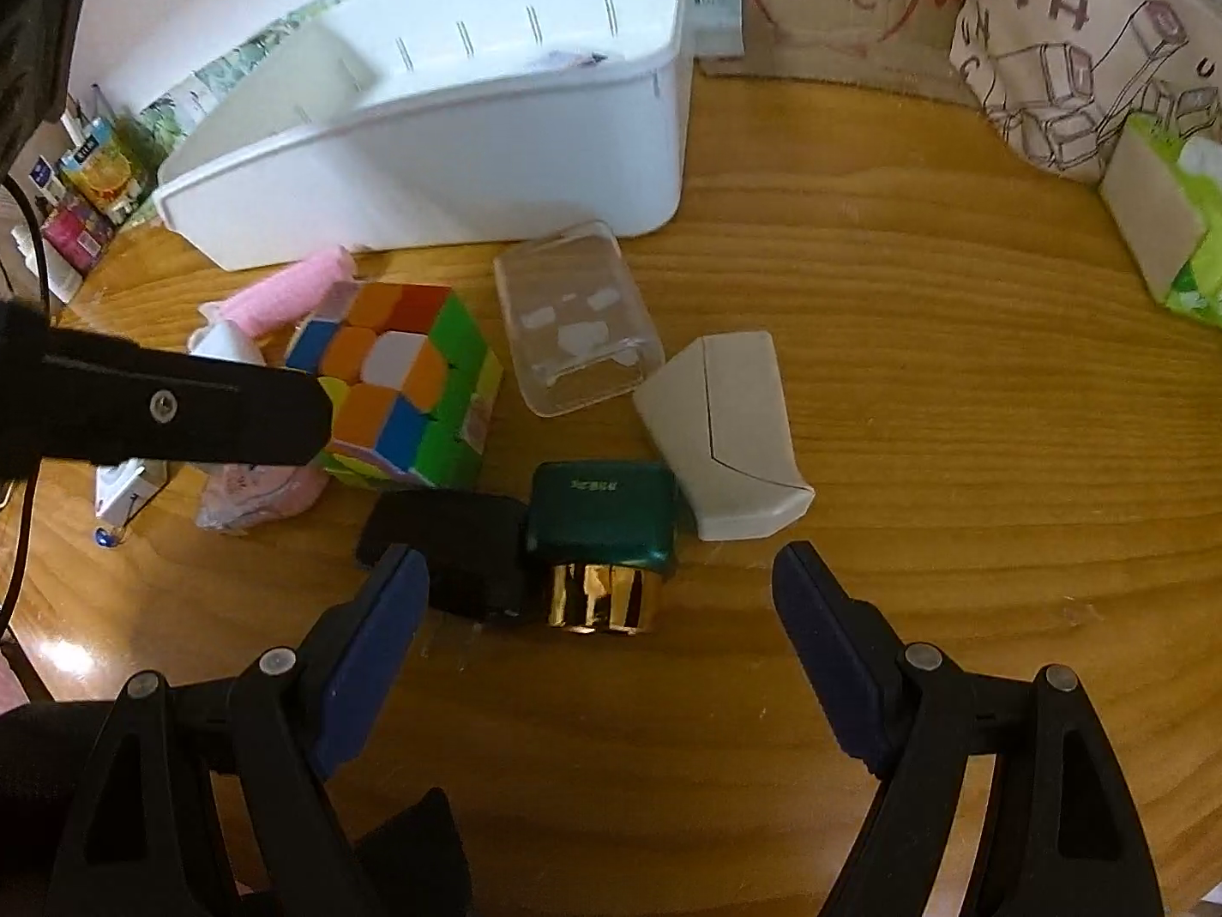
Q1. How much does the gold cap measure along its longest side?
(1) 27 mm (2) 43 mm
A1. 1

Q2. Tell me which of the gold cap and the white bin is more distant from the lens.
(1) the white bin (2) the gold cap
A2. 1

